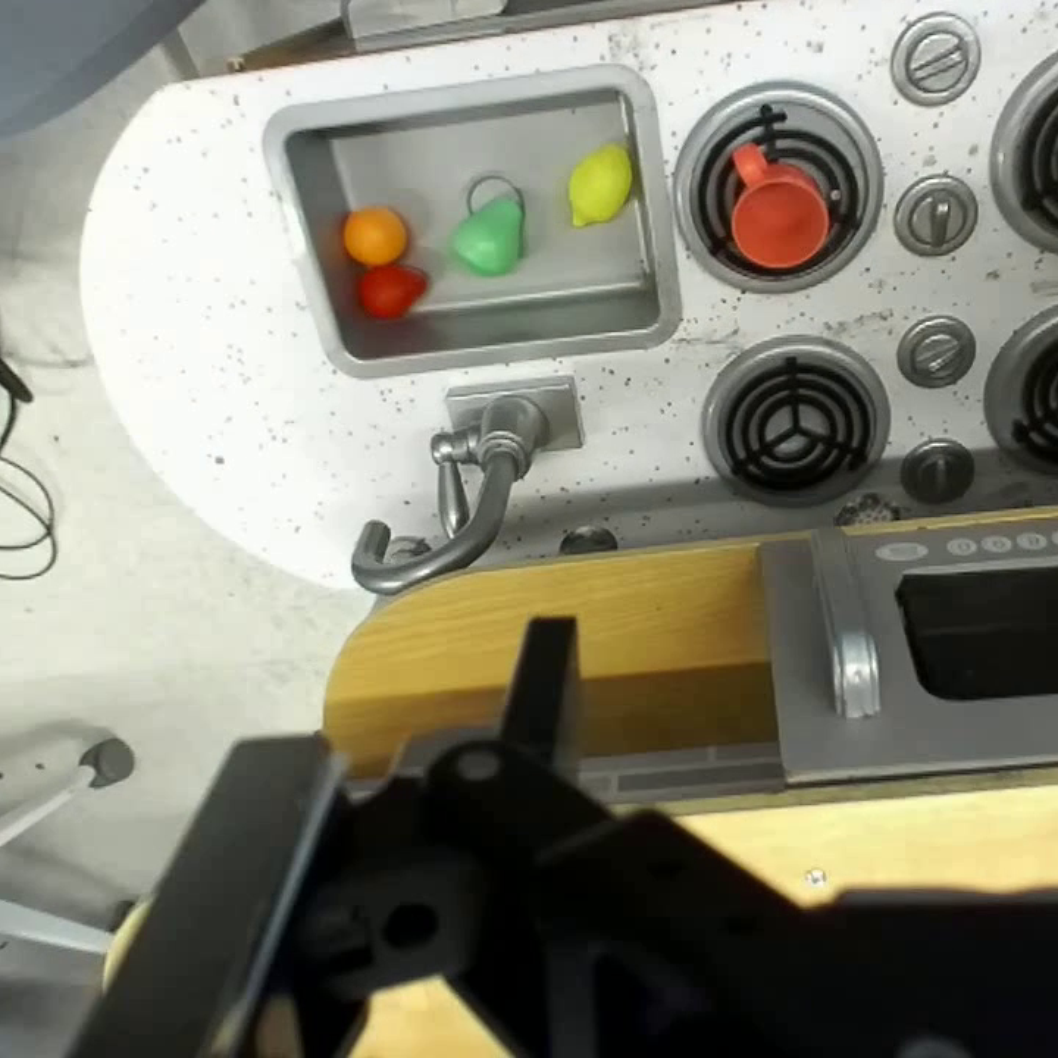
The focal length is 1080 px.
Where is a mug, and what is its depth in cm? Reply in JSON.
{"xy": [776, 221], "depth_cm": 64.0}
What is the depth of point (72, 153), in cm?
122.6
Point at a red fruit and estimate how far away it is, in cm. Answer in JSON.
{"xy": [388, 291], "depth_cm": 74.0}
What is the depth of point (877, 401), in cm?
74.6
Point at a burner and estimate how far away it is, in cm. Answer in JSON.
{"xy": [870, 193], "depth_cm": 67.2}
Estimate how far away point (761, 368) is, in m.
0.734
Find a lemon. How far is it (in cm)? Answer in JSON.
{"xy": [601, 182], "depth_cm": 71.2}
